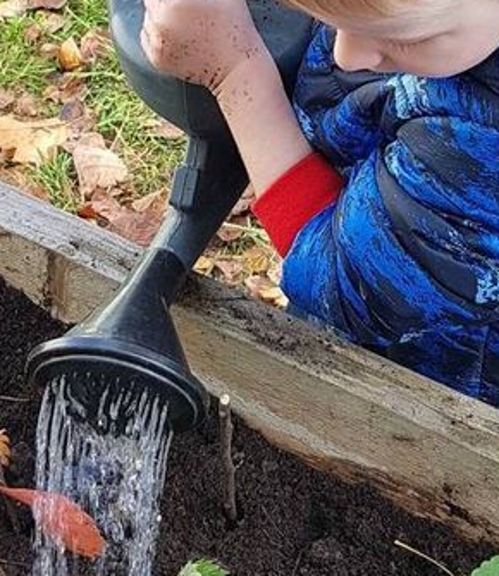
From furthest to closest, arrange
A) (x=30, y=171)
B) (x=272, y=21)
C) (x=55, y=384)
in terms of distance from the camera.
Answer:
(x=30, y=171) > (x=272, y=21) > (x=55, y=384)

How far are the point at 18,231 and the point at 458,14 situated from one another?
0.74m

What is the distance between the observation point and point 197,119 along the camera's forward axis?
5.53ft

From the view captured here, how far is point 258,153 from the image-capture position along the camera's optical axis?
1.63 metres

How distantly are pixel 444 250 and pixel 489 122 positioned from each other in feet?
0.52

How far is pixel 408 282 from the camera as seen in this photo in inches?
60.0

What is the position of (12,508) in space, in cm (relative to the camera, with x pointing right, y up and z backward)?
(-30, -28, -166)

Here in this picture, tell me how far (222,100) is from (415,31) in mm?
377

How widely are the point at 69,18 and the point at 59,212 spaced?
139 centimetres

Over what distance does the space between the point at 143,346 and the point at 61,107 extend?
1.59m

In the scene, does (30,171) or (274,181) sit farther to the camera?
(30,171)

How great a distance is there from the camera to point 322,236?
1635mm

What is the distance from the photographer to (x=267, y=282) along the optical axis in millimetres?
2677

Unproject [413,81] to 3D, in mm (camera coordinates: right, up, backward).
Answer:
(191, 240, -1499)

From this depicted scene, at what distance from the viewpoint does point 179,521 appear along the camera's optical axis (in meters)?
1.68

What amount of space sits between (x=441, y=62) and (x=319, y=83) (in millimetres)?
416

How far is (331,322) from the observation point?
1.74m

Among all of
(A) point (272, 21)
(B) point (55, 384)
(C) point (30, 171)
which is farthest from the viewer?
(C) point (30, 171)

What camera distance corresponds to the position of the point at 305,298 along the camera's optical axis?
5.67ft

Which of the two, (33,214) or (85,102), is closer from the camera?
(33,214)

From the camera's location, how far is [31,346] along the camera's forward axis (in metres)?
1.83

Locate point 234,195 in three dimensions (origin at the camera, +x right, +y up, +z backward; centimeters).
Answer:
(-2, 13, -176)

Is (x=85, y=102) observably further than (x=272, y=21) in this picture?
Yes
